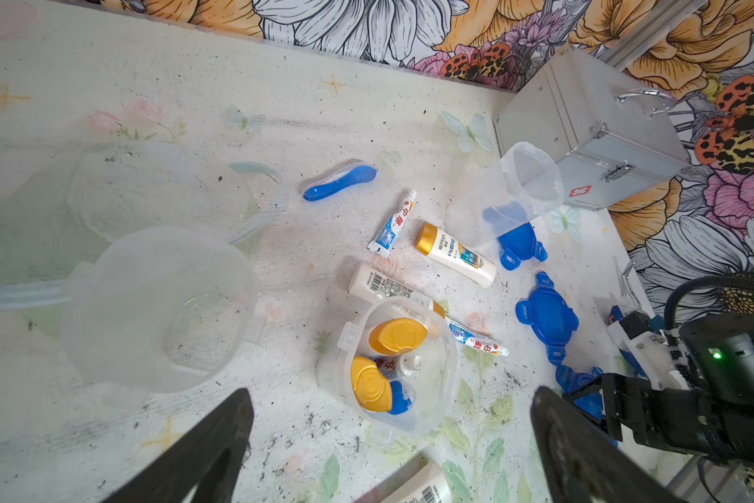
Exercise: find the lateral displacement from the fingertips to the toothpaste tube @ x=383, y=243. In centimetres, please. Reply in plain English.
The lateral move that lines the hand up with the toothpaste tube @ x=383, y=243 is 1.5 centimetres left.
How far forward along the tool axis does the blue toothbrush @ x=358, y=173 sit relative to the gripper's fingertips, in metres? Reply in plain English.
The approach-axis offset between the TCP and the blue toothbrush @ x=358, y=173 is 0.302 metres.
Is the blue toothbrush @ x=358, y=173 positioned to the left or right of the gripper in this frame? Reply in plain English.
To grasp the blue toothbrush @ x=358, y=173, the jaws have to slide left.
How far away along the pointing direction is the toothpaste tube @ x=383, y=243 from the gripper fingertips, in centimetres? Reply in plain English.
The forward distance from the fingertips along the approach axis to the toothpaste tube @ x=383, y=243 is 25.1 centimetres.
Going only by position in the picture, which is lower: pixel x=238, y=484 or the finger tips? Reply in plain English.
In the picture, pixel x=238, y=484 appears lower than the finger tips.
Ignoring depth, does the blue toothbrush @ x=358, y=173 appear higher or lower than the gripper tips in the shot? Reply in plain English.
The blue toothbrush @ x=358, y=173 is higher in the shot.
